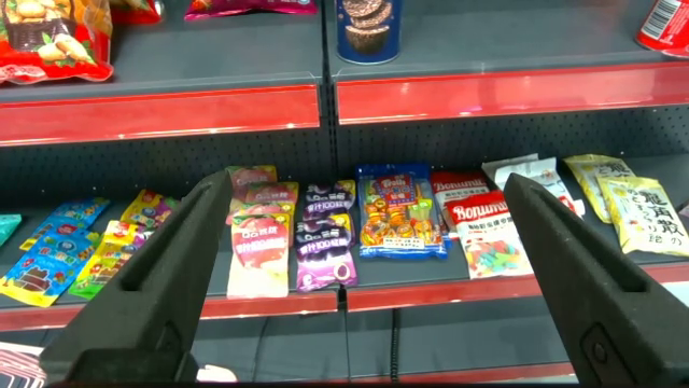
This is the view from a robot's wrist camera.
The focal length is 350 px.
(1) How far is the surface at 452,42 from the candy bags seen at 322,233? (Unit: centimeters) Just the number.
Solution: 44.4
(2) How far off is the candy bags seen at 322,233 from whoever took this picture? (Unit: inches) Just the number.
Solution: 28.8
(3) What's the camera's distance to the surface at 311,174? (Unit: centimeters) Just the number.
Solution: 86.4
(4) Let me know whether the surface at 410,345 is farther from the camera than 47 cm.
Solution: Yep.
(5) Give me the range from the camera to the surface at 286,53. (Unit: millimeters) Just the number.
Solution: 400
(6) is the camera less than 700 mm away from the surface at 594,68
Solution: Yep.
